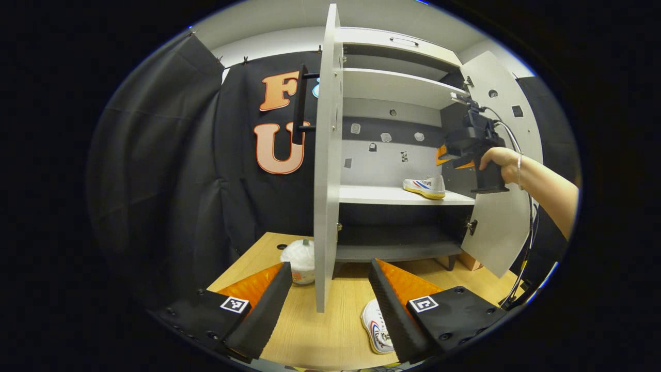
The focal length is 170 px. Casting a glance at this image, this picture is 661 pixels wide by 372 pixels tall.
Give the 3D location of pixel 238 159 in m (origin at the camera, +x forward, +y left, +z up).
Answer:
(0.884, 0.556, 0.191)

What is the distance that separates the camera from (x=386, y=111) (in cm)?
64.5

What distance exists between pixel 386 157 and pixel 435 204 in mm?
360

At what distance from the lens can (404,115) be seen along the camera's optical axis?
639 millimetres

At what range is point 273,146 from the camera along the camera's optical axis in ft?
2.759

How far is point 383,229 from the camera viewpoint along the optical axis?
0.606 meters

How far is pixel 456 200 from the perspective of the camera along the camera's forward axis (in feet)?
1.258

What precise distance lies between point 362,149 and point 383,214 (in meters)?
0.330

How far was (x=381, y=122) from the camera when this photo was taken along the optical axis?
0.656m

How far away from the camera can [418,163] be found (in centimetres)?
67.0

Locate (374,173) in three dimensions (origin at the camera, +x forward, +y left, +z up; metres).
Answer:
(0.698, -0.193, 0.067)

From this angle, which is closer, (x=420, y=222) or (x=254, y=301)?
(x=254, y=301)

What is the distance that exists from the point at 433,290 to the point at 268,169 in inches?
35.77

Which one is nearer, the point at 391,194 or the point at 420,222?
the point at 391,194

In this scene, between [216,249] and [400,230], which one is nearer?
[400,230]

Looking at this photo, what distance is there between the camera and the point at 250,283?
9.3 centimetres

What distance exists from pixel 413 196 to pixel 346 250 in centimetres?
26.6

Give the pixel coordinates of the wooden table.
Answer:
(320, 336)
